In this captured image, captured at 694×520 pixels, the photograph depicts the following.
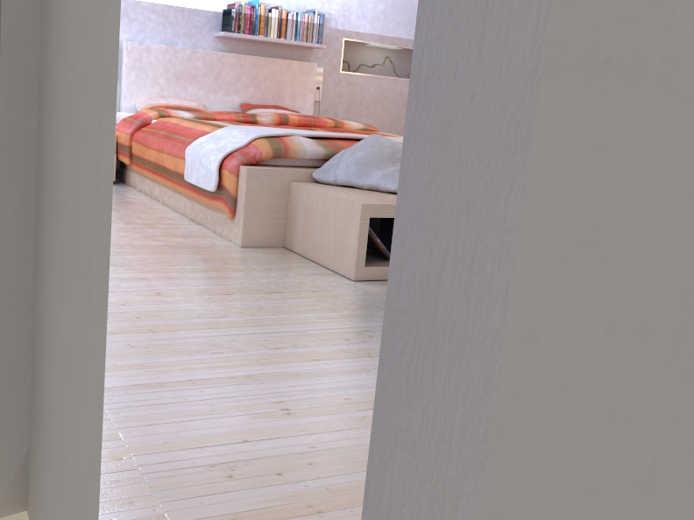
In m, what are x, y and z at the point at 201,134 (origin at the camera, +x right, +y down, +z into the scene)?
(-0.77, -0.67, 4.09)

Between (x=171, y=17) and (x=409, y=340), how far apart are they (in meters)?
5.69

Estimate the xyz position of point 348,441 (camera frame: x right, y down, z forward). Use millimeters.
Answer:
(2, 368, 1582)

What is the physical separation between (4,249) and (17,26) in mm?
317

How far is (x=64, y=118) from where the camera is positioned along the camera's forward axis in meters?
0.90

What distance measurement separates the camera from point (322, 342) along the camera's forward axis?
7.25ft

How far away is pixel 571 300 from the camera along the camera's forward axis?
802 mm

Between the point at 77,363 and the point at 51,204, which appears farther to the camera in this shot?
the point at 51,204

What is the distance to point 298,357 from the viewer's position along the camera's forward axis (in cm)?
206

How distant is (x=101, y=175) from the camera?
0.74 m

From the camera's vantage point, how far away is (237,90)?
20.7ft

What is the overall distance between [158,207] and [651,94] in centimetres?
384

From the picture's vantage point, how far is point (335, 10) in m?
6.70

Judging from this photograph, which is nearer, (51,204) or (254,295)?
(51,204)

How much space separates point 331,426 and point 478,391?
88 cm

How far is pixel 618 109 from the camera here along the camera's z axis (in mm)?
776

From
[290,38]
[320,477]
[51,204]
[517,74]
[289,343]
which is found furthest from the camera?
[290,38]

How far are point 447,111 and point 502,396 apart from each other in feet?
1.00

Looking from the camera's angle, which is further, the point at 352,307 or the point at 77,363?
the point at 352,307

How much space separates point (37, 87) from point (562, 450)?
841 millimetres

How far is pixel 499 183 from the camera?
77 centimetres

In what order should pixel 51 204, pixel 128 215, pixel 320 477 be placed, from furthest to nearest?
pixel 128 215, pixel 320 477, pixel 51 204

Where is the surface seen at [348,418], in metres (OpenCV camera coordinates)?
(0.00, 0.34, 1.70)
